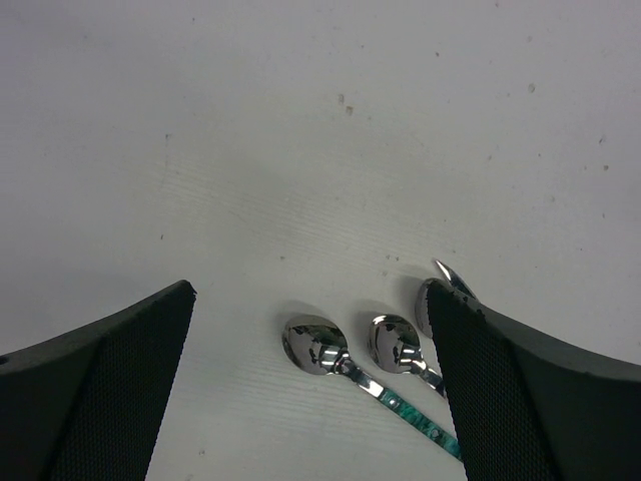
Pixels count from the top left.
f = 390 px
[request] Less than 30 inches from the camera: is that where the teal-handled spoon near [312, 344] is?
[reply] yes
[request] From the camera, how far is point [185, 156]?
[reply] 29.1 centimetres
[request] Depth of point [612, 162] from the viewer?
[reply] 37.8 centimetres
